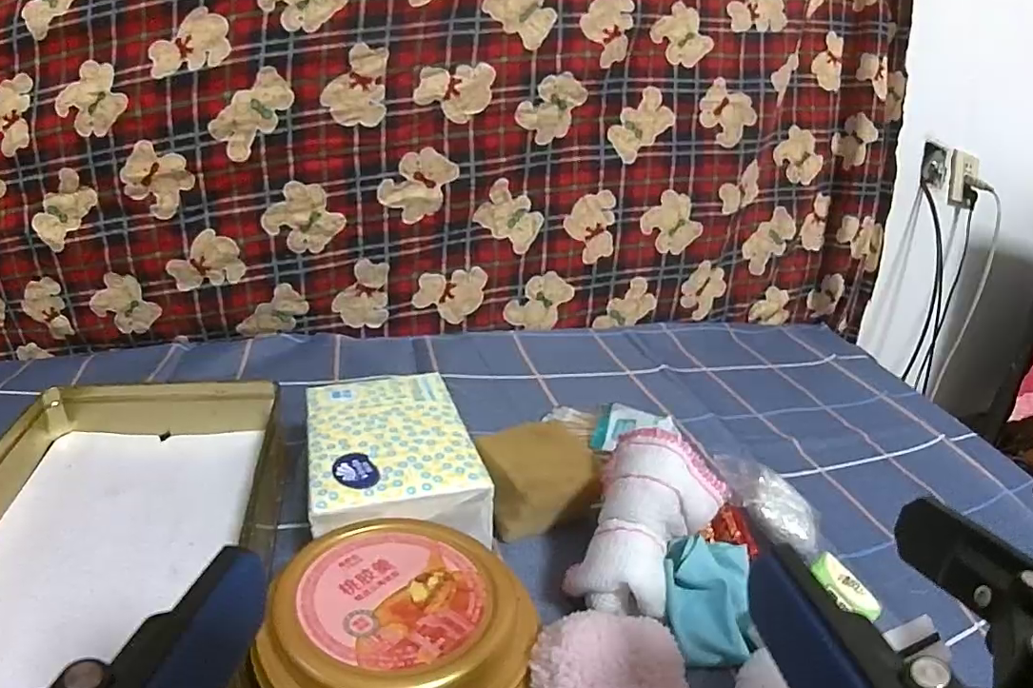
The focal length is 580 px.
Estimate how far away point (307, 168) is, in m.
0.470
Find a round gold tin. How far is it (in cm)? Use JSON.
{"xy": [397, 634], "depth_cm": 19.6}
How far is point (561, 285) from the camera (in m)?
0.612
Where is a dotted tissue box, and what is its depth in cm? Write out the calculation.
Position in the image: (391, 449)
Opposite edges: (307, 460), (480, 460)
Size in the image = 480 - 307 = 173 px
Physical size ≈ 9.1 cm
Depth = focal length · physical size / size in the image = 580 · 9.1 / 173 = 30.5 cm
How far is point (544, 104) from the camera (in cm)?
50.3
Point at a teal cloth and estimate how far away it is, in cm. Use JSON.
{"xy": [704, 574], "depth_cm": 25.8}
